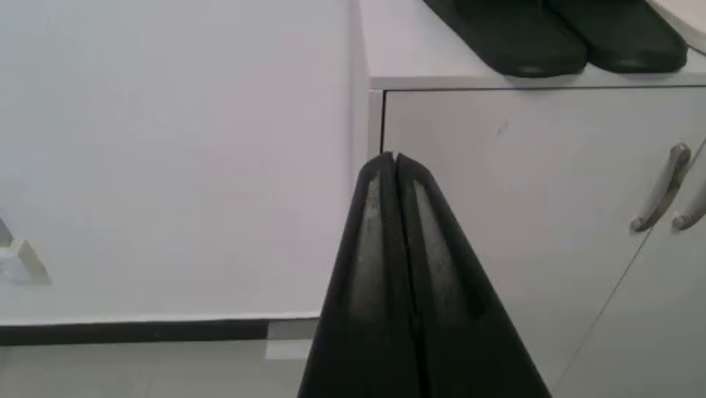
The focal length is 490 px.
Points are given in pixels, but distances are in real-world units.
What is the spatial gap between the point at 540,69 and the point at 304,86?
1.071 ft

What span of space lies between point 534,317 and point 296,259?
0.38 metres

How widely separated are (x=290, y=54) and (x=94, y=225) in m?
0.38

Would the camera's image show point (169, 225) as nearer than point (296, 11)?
No

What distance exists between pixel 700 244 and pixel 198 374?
73.9 cm

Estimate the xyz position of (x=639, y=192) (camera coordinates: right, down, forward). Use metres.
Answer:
(0.205, -0.005, 0.347)

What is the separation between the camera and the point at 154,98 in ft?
1.80

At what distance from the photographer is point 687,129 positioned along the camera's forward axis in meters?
0.31

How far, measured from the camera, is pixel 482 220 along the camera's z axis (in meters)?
0.35

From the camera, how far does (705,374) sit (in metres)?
0.56

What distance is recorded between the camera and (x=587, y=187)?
0.34m

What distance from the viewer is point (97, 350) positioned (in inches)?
33.13

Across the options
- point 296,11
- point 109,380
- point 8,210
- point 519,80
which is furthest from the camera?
point 109,380

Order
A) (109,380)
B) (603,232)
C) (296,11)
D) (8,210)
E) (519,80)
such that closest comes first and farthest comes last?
(519,80)
(603,232)
(296,11)
(8,210)
(109,380)

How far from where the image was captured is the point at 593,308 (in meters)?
0.45

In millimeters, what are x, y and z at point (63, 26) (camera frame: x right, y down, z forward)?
(-295, -176, 490)

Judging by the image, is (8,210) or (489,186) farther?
(8,210)

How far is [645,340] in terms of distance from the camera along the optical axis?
1.625 feet

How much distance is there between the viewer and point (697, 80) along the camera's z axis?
28.8cm

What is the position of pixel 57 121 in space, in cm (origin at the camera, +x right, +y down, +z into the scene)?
(-34.3, -9.0, 56.1)

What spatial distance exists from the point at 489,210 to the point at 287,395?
0.58 m

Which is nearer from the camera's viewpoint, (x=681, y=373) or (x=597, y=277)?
(x=597, y=277)

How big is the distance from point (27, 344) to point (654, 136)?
0.97 m
